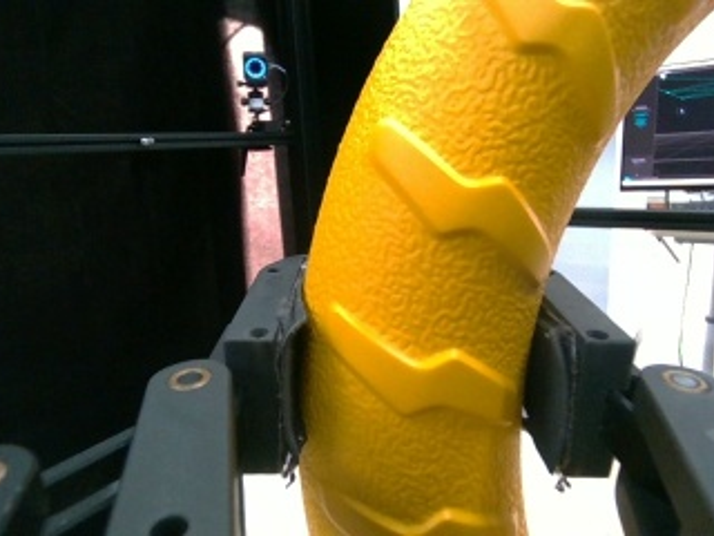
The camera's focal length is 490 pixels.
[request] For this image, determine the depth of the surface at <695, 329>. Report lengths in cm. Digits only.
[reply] 168.9
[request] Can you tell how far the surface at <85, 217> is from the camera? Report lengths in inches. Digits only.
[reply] 44.4
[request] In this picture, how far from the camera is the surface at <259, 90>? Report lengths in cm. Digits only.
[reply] 141.8
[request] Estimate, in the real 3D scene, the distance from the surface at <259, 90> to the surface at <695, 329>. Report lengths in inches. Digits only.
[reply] 66.1
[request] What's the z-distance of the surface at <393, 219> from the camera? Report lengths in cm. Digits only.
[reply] 7.2
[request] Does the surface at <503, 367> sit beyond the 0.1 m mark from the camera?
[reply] no
